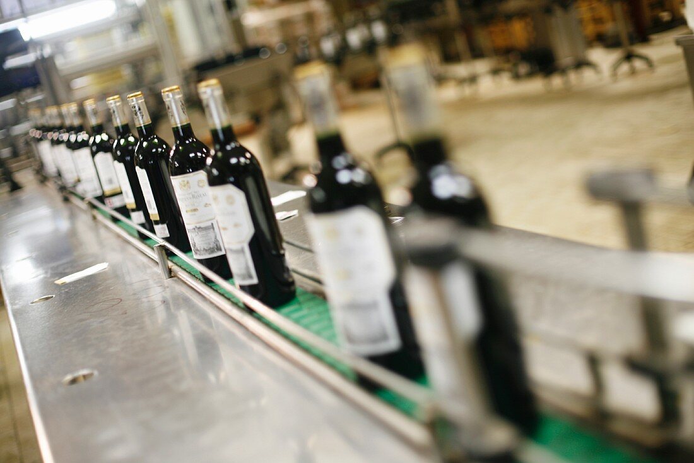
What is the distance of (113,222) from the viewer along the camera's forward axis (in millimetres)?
2113

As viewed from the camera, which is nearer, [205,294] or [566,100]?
[205,294]

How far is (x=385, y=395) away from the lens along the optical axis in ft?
2.31

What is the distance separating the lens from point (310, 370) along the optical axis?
0.77 metres

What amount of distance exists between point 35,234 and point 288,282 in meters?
1.68

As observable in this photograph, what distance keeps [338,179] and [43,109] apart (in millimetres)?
4429

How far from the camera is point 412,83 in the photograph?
51 centimetres

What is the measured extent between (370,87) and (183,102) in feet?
42.8

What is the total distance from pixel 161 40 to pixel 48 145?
2019mm

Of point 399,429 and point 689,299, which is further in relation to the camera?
point 399,429

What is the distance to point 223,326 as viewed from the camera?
1015 mm

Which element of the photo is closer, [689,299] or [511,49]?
[689,299]

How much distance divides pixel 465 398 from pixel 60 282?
54.2 inches

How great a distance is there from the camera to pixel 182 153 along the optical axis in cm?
117

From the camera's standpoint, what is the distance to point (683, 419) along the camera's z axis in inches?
19.1

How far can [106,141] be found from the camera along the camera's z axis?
1857mm

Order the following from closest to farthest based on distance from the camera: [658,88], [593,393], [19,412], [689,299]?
1. [689,299]
2. [593,393]
3. [19,412]
4. [658,88]

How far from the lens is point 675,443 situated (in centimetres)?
47

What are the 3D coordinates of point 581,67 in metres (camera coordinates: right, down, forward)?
(2.54, -1.77, 7.32)

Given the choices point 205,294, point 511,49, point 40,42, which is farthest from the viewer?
point 511,49

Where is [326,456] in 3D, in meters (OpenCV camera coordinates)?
(-0.02, 0.20, 0.61)

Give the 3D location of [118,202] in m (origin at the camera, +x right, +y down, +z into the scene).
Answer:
(-0.66, -0.08, 1.96)

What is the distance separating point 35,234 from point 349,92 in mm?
11664
